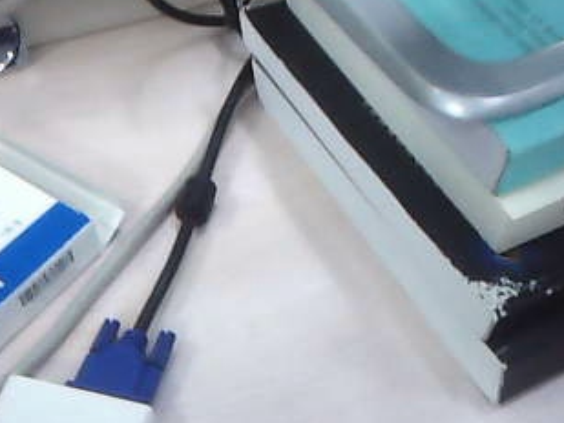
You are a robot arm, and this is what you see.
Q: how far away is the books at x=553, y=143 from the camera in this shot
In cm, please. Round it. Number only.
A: 31
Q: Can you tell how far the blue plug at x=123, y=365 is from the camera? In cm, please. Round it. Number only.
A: 33
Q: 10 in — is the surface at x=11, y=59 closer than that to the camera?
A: no
